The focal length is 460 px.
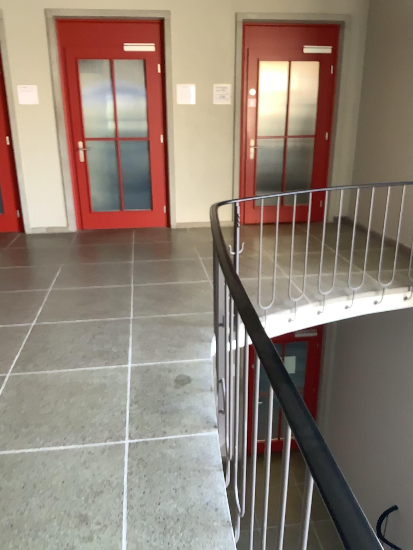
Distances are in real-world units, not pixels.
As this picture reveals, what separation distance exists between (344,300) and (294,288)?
421 millimetres

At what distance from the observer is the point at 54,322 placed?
10.9 feet

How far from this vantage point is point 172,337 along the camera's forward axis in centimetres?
310

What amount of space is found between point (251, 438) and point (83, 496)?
95 centimetres

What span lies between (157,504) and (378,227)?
2.73 meters

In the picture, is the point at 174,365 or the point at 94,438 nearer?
the point at 94,438

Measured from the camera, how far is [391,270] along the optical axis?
373cm

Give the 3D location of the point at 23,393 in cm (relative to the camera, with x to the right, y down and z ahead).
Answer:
(-99, 65, 251)

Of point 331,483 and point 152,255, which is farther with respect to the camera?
point 152,255

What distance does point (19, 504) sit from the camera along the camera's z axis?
71.2 inches

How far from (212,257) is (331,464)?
5.39ft

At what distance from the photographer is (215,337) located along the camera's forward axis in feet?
5.97

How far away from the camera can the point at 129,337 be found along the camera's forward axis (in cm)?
310

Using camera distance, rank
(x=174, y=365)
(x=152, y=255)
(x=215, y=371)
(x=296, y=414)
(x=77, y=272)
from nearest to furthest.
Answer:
1. (x=296, y=414)
2. (x=215, y=371)
3. (x=174, y=365)
4. (x=77, y=272)
5. (x=152, y=255)

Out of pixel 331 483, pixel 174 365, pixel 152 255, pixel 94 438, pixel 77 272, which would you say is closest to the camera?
pixel 331 483

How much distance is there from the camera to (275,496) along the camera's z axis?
106 centimetres

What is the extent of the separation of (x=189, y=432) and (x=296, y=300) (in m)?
1.84

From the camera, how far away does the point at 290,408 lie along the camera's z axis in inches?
35.3

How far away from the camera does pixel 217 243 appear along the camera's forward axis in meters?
2.38

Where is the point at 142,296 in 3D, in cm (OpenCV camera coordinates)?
(-53, 19, 377)

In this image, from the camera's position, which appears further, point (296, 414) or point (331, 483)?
point (296, 414)

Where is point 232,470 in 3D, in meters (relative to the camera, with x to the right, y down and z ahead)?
(0.09, 0.71, 1.66)

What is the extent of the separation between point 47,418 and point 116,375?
0.47 metres
